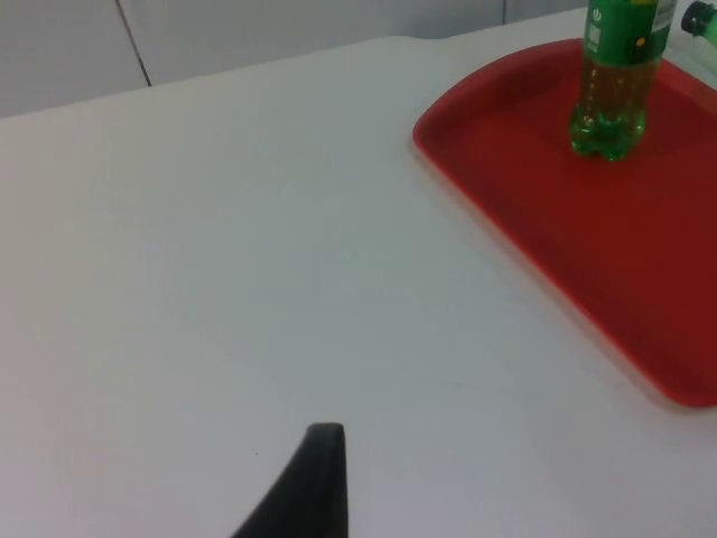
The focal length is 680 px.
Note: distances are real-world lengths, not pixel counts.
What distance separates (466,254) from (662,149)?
20.6 cm

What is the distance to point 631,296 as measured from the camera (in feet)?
1.620

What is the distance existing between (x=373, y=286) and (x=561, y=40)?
15.08 inches

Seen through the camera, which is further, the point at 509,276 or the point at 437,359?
the point at 509,276

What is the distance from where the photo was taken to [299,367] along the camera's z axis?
479mm

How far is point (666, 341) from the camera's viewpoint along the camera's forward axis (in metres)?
0.466

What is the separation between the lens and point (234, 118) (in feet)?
2.244

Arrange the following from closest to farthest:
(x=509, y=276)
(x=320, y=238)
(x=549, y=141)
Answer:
(x=509, y=276) < (x=320, y=238) < (x=549, y=141)

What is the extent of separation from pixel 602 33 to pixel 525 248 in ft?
0.541

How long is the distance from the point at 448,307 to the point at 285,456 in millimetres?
159

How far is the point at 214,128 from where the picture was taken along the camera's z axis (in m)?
0.676

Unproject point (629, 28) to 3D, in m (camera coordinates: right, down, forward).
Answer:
(0.189, -0.179, 0.492)

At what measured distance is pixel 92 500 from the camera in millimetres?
428

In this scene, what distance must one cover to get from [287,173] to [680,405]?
37.0cm

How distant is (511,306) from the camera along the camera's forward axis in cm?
49.8

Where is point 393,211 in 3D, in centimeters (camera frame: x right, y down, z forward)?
(2.6, -5.9, 57.5)

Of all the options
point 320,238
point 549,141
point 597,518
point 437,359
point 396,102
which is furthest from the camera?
point 396,102

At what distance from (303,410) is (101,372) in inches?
6.00

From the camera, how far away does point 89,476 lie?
439 mm

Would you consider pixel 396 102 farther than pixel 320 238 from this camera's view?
Yes

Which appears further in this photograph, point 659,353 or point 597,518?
point 659,353

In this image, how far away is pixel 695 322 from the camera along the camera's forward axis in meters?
0.475

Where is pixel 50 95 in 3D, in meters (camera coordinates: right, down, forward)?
(-0.321, -0.191, 0.714)
